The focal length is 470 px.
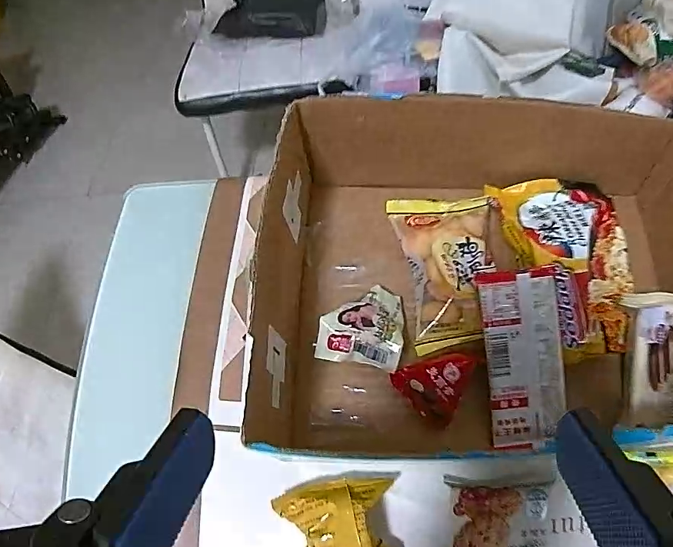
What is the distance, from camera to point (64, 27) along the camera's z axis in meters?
2.042

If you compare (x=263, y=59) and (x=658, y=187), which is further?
(x=263, y=59)

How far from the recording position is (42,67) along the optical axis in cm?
187.2

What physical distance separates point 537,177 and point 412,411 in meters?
0.233

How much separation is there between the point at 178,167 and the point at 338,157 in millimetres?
1175

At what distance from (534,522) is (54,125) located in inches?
79.61

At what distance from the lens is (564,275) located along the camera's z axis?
32.7 cm

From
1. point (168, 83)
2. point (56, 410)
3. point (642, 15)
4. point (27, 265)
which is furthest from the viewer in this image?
point (168, 83)

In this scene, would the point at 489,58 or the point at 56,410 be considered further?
the point at 489,58

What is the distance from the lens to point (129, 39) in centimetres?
184.5

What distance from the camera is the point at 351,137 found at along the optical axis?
37.2 centimetres

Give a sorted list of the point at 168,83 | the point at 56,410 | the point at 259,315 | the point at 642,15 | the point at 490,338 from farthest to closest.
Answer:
the point at 168,83 > the point at 642,15 > the point at 56,410 > the point at 490,338 > the point at 259,315

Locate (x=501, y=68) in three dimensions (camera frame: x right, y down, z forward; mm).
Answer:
(323, -413, 843)

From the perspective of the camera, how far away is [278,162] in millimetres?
321

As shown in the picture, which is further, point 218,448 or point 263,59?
point 263,59

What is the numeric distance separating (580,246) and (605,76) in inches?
29.22

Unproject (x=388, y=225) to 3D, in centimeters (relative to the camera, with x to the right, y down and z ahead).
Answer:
(4.5, -4.1, 40.5)

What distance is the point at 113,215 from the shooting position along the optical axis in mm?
1364

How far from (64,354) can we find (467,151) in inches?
48.21

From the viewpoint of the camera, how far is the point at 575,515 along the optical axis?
28.9cm

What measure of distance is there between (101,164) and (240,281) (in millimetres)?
1363

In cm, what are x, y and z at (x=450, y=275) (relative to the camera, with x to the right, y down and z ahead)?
(8.3, 0.2, 33.8)

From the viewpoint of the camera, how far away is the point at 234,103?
0.961 m
